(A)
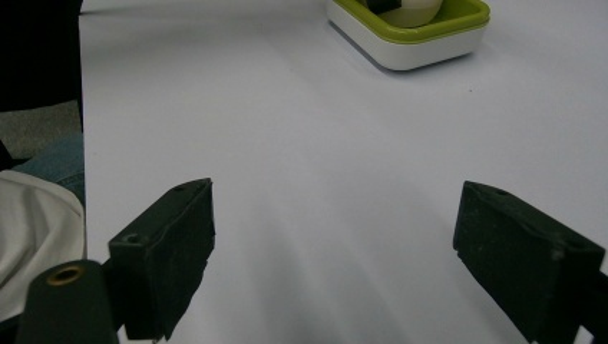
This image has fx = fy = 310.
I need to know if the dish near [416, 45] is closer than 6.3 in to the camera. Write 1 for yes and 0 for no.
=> 0
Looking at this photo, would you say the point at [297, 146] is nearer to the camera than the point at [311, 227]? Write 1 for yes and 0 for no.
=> 0
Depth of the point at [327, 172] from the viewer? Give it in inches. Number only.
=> 7.3
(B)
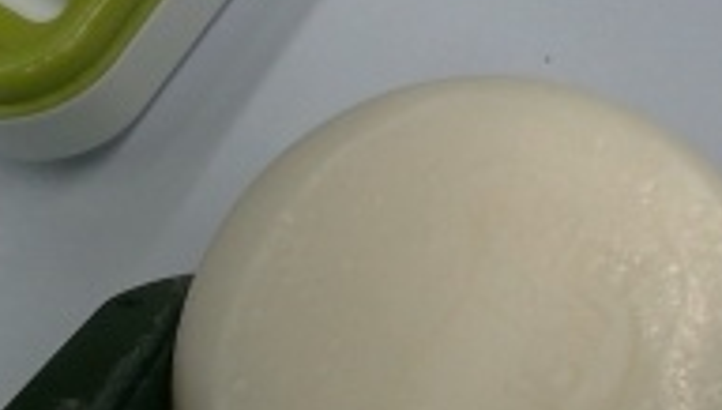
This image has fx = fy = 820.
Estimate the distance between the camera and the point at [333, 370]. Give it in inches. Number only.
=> 2.9
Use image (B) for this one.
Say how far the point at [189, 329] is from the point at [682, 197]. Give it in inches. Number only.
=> 2.0
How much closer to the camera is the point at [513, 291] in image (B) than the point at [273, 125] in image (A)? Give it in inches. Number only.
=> 5.5
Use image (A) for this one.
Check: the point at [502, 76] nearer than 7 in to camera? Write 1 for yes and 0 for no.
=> 0
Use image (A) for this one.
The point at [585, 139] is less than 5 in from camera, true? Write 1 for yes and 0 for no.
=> 0
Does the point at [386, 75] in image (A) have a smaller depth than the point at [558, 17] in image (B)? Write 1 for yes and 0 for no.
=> 0
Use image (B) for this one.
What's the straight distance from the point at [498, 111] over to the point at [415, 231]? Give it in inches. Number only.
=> 0.6
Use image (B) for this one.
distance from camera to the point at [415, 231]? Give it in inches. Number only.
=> 3.1
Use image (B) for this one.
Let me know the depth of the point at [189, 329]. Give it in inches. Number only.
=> 3.1
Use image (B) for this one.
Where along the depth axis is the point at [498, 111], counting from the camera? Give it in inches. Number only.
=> 3.3
